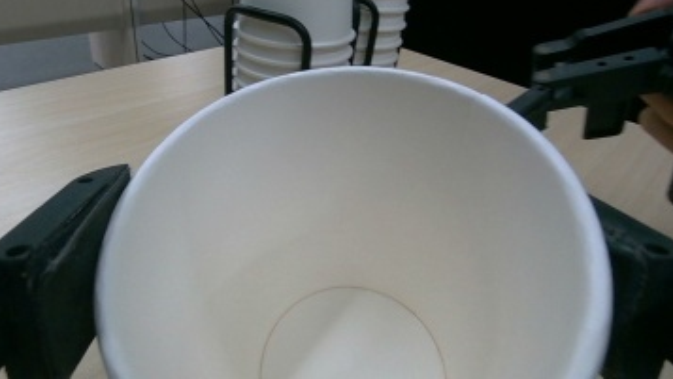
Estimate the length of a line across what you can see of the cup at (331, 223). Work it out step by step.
Physical size ≈ 7.8 cm
Opposite edges: (110, 223), (598, 223)
Apparent size = 598 − 110 = 488 px
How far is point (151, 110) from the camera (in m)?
0.417
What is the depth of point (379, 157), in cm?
9.7
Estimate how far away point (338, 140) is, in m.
0.097
